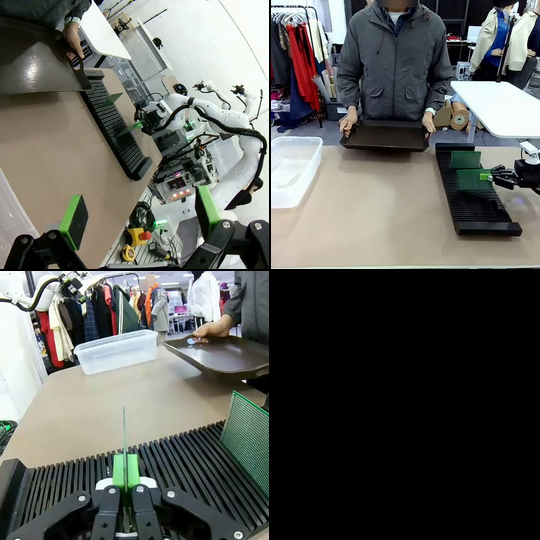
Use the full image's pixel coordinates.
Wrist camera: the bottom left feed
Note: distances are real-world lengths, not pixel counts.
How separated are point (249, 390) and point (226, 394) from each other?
0.211ft

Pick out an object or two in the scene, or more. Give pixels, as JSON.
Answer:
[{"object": "rack", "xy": [83, 486]}]

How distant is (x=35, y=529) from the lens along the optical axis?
7.7cm

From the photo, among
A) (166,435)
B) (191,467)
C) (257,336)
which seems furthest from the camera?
(257,336)

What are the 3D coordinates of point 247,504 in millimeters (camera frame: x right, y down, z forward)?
(117, 100, 166)

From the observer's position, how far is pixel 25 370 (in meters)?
1.71

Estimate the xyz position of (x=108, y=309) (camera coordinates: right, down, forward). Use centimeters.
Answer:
(-23.6, -89.1, 171.7)

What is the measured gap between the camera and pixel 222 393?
1.420 ft

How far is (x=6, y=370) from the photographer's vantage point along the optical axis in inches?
65.03

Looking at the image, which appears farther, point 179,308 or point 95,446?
point 179,308

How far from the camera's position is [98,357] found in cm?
71.3

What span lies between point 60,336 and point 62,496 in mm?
1866

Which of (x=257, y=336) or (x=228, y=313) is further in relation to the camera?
(x=228, y=313)

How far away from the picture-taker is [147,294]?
9.820ft

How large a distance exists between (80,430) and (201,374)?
14.75 inches

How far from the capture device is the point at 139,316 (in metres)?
3.49

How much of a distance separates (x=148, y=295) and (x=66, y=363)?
1.90 meters

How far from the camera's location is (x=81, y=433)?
14.96 inches
